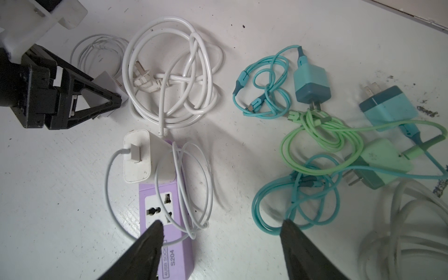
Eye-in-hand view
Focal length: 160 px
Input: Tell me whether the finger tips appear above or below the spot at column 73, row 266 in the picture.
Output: Above
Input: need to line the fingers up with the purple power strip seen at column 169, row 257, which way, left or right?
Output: Left
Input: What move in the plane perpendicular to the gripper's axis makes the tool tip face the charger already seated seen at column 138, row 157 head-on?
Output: 7.5cm left; 0.8cm up
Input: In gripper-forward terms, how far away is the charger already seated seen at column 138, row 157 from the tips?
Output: 5.9cm
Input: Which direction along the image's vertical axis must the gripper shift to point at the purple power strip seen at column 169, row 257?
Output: Down
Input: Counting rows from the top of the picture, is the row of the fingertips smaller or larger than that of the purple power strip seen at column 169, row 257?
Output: Smaller
